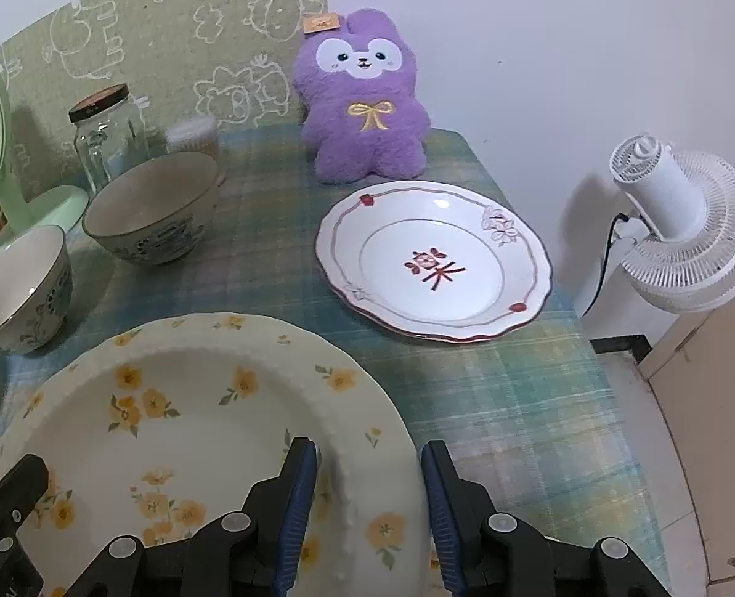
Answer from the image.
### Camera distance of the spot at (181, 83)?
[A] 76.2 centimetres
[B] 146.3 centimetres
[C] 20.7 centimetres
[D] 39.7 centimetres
D

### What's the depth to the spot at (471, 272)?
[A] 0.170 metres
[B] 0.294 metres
B

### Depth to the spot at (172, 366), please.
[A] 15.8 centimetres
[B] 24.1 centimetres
A

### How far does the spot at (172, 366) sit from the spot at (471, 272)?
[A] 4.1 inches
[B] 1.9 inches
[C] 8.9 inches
C

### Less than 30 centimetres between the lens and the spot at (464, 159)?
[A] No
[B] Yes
A

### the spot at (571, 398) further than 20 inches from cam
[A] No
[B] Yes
A

